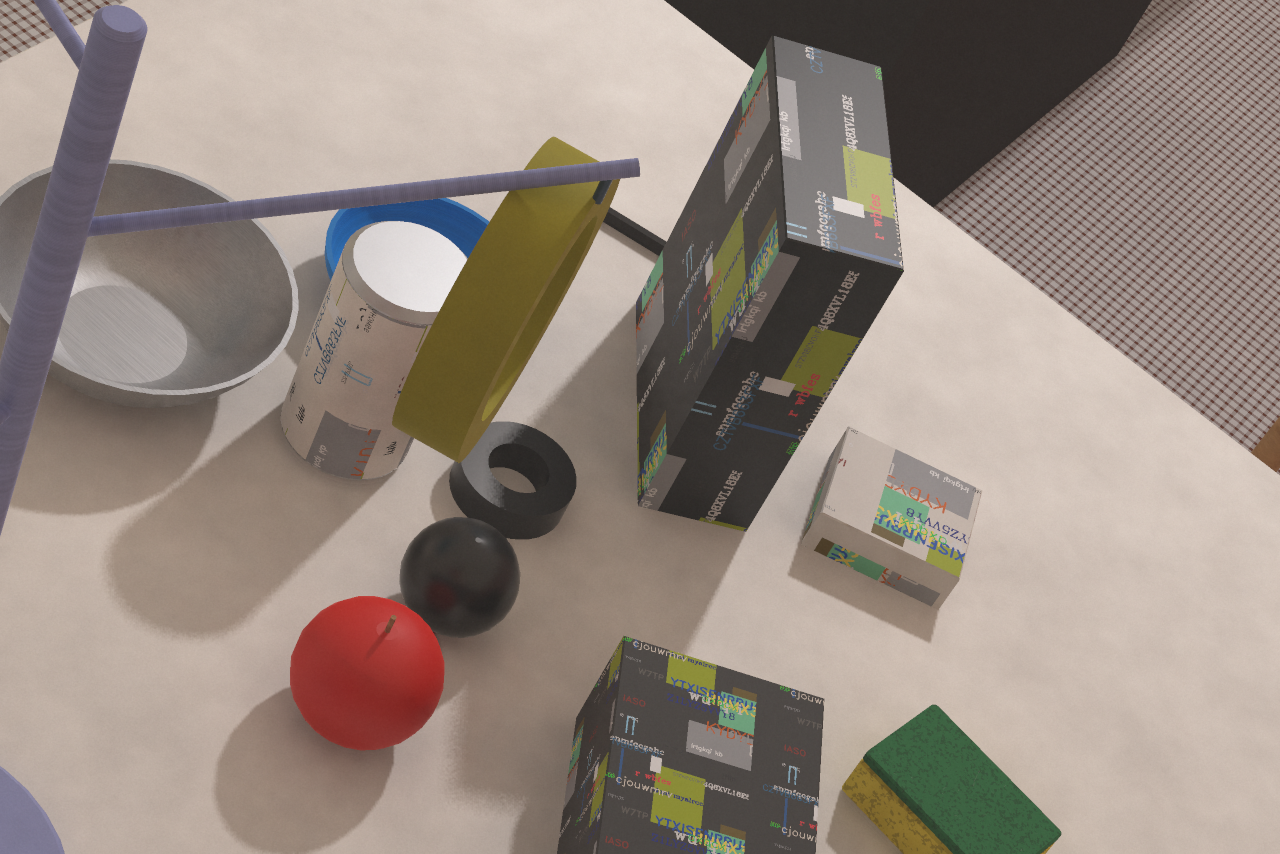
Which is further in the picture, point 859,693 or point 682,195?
point 682,195

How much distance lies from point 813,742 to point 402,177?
0.435 meters

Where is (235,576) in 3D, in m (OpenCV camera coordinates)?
(-0.189, 0.070, 1.224)

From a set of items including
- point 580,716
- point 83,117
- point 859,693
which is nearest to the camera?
point 83,117

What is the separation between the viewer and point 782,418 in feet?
4.259

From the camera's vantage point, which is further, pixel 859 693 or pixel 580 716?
pixel 859 693

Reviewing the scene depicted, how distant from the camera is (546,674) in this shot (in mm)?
1252

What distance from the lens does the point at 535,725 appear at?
122.9 cm

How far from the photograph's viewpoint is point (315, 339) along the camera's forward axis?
124.6 cm

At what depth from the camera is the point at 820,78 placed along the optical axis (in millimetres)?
1302

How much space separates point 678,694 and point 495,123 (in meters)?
0.450

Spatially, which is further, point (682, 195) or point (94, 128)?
point (682, 195)

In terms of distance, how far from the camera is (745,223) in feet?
4.196

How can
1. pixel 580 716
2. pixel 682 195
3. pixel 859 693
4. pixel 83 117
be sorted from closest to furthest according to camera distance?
pixel 83 117
pixel 580 716
pixel 859 693
pixel 682 195

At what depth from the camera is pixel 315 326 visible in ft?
4.099

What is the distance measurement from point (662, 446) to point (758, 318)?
0.110m

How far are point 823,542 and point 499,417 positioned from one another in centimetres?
18.0

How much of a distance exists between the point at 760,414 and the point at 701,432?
0.104 feet

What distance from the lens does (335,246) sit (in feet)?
4.478

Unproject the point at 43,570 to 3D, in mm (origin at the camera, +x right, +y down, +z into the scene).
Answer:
(-270, 65, 1188)

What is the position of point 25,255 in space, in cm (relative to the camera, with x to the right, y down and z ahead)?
(-30.0, -8.4, 128.4)

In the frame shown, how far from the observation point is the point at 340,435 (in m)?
1.261

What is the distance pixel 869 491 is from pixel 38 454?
42.7 cm
